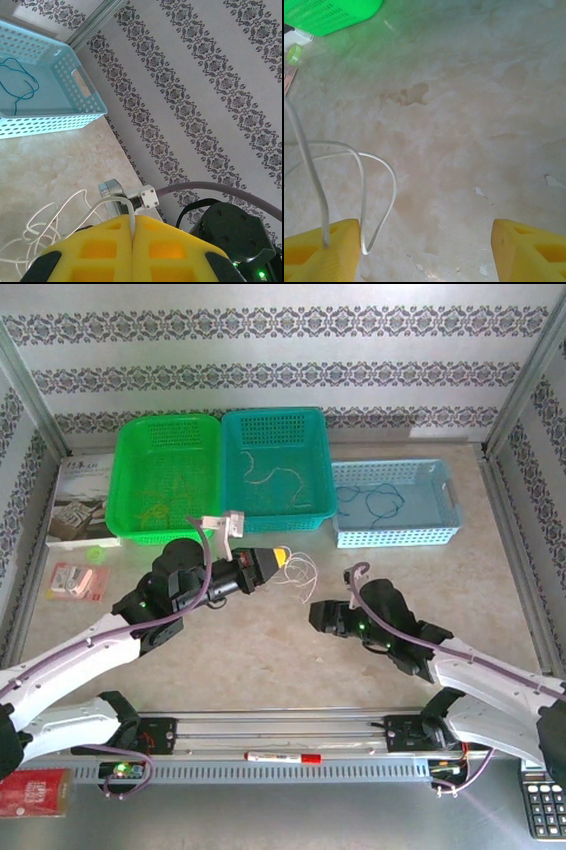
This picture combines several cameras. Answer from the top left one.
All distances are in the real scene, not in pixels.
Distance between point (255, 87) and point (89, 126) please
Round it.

45 centimetres.

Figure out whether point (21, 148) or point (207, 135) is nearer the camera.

Point (21, 148).

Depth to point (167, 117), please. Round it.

72 centimetres.

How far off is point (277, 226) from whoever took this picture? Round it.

63 centimetres.

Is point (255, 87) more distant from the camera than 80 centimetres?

No.

